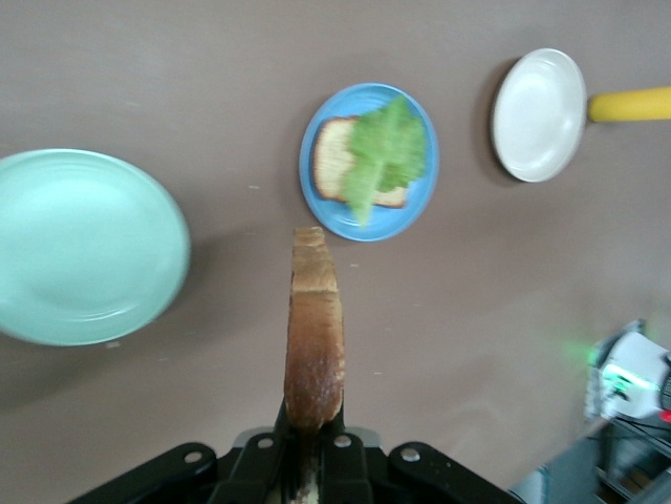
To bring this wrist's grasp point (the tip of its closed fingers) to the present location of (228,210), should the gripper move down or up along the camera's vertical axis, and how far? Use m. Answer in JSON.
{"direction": "up", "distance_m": 0.116}

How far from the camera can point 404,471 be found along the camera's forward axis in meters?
0.10

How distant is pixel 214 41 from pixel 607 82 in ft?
2.22

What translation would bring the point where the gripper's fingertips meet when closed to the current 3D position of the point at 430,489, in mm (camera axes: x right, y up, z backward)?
(32, 7, 69)

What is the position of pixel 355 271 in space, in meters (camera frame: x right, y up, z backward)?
(0.024, -0.021, -0.581)

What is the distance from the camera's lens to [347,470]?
0.326 ft

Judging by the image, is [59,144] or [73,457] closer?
[59,144]

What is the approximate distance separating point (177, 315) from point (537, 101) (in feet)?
2.03

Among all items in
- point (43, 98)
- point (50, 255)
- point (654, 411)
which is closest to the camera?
point (43, 98)

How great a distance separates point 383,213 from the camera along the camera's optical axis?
1.849ft

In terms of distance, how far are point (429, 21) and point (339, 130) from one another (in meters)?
0.20

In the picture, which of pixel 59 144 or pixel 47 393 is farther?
pixel 47 393

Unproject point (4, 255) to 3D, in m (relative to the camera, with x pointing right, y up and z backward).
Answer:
(-0.320, 0.001, -0.386)

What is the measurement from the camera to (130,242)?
43.2 centimetres

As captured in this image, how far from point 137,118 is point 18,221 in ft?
0.49

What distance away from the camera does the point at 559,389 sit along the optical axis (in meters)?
0.90

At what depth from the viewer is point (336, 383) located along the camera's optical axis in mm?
125

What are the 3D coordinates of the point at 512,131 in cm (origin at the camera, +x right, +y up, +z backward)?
(27.2, 19.6, -63.4)

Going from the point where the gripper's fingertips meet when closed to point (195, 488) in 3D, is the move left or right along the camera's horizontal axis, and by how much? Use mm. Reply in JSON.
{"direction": "left", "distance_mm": 27}

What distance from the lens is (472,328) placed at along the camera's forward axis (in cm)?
72.0

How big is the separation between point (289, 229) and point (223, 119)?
0.497 ft

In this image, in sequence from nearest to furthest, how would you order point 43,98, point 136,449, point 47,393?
1. point 43,98
2. point 47,393
3. point 136,449

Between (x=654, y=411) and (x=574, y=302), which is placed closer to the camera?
(x=574, y=302)

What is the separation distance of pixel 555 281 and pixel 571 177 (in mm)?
201

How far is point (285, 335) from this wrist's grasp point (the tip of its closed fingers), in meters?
0.40

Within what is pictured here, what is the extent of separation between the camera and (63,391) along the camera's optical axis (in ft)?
1.47

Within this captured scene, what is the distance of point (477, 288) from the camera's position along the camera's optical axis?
70.0cm
